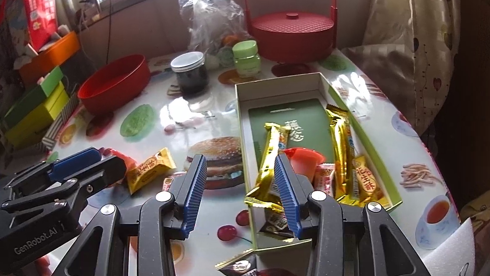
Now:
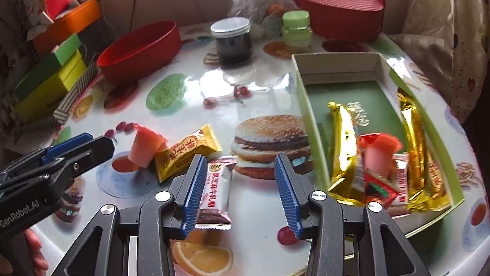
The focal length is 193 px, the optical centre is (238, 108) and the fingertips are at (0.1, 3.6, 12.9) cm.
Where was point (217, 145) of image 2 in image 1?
[172, 164]
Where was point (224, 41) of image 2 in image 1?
[182, 74]
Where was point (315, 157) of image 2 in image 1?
[244, 171]
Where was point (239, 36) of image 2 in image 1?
[194, 70]
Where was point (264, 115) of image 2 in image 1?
[211, 138]
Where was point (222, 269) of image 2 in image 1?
[176, 259]
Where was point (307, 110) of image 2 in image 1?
[242, 132]
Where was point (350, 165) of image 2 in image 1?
[267, 175]
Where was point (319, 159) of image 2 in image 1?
[245, 173]
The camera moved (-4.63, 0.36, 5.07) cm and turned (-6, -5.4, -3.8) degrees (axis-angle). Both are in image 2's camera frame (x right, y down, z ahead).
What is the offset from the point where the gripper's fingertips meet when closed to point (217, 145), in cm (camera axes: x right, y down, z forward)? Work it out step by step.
Same point in image 1: (172, 164)
Lens distortion: too large to triangulate
Depth ≈ 20.2 cm
Right of the camera = (x - centre x) · depth / focal length = (217 - 238) · 20.2 / 193 = -2.2 cm
Down from the camera = (y - centre y) · depth / focal length = (145 - 108) · 20.2 / 193 = 3.9 cm
From the fingertips = (right, down, depth) - fingertips = (-2.2, 3.9, 20.2) - (0.1, 3.6, 12.9) = (-2.3, 0.3, 7.3) cm
Would the fingertips close on that exact spot? no
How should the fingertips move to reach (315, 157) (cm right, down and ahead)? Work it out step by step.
Same point in image 1: (244, 171)
Lens distortion: too large to triangulate
Depth ≈ 16.5 cm
Right of the camera ≈ 7.1 cm
Down from the camera ≈ 4.5 cm
From the fingertips = (right, down, depth) - fingertips = (7.1, 4.5, 16.5) - (0.1, 3.6, 12.9) = (7.0, 0.9, 3.6) cm
Would the fingertips close on that exact spot? no
